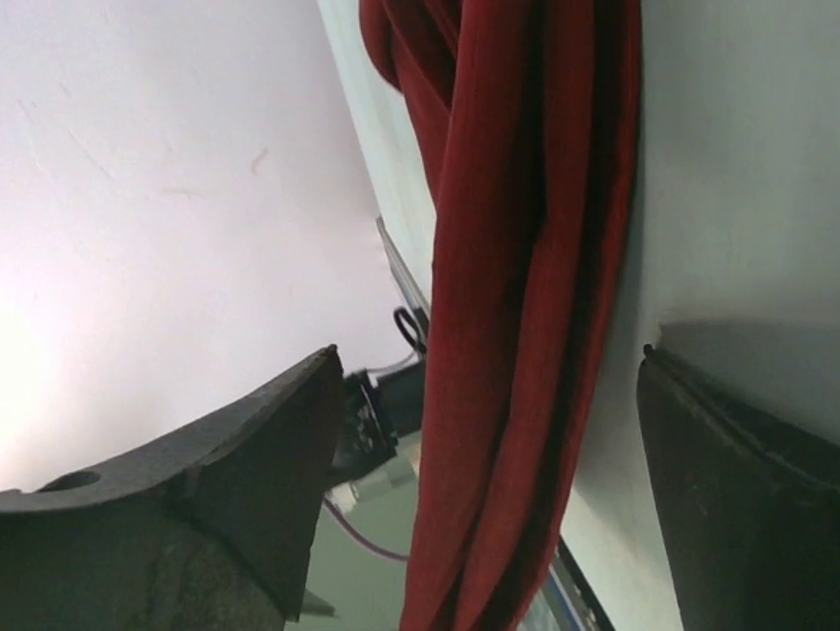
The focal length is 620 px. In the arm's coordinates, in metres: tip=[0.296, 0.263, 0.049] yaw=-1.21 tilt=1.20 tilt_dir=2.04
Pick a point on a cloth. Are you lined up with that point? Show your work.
Cloth: at (501, 24)
Going straight down, the gripper lands at: (530, 343)
Offset right in the picture ≈ -0.036 m
Offset up in the picture ≈ 0.063 m
Picture right, in the arm's axes = (cos(yaw), sin(yaw)) = (cos(-1.21), sin(-1.21)) = (0.353, -0.936)
Picture up, in the arm's axes = (-sin(yaw), cos(yaw)) = (0.936, 0.353)
Move = offset right × picture right + offset up × picture up = -0.036 × (0.353, -0.936) + 0.063 × (0.936, 0.353) = (0.046, 0.056) m
Target = tip + move = (0.296, 0.263) + (0.046, 0.056) = (0.342, 0.319) m
Length of the move = √(0.046² + 0.056²) = 0.072 m
Lined up (within 0.02 m)? 0.072 ≥ 0.02, so no
